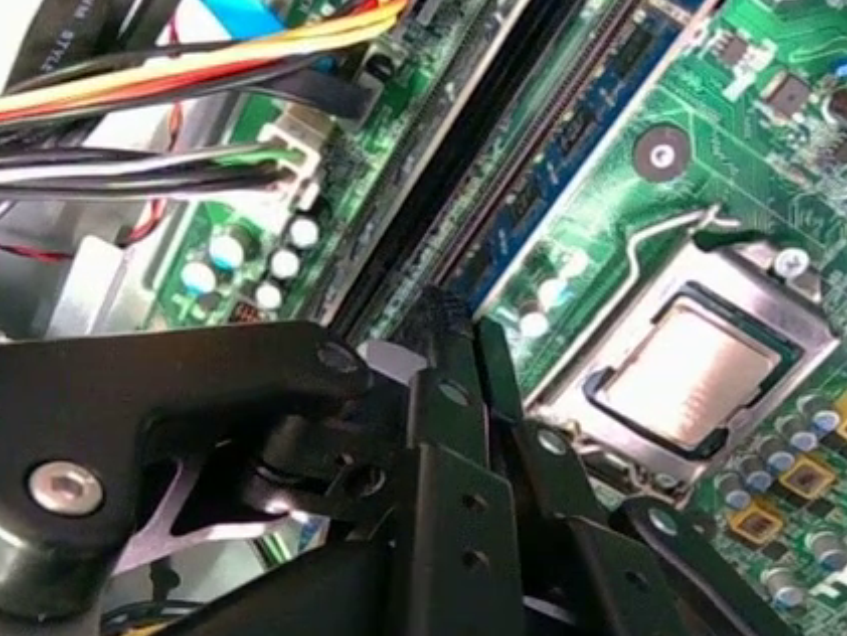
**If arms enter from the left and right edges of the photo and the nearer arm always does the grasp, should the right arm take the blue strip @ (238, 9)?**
No.

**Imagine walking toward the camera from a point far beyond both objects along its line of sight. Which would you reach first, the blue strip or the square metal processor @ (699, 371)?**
The square metal processor.

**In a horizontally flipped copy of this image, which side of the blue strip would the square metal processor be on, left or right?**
Left.

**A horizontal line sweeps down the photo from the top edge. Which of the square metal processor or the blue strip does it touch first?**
The blue strip.

